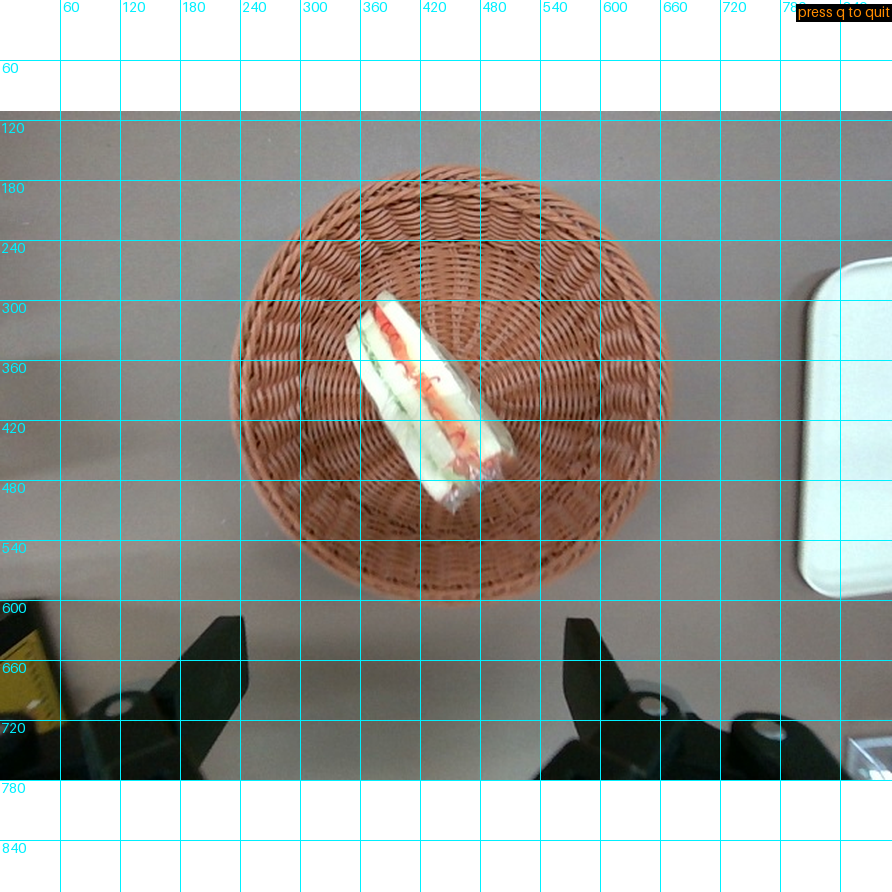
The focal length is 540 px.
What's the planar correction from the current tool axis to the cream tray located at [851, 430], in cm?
right by 32.6 centimetres, up by 2.6 centimetres
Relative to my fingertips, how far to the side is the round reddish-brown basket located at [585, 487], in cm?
right by 11.4 centimetres
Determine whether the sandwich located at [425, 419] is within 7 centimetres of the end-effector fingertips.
nope
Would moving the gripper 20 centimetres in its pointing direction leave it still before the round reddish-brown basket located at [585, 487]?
yep
